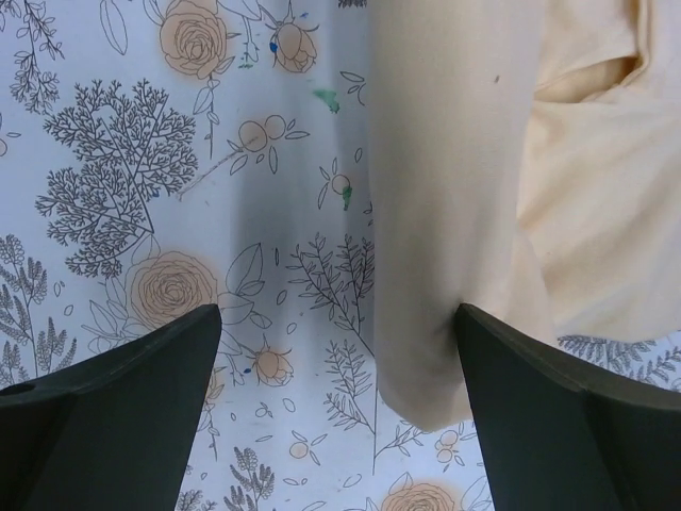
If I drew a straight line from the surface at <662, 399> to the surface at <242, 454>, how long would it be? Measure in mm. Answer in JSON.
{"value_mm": 186}

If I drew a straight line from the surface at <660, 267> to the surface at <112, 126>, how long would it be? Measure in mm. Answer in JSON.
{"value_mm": 247}

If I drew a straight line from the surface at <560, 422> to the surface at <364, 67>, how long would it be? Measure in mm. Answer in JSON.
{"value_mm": 149}

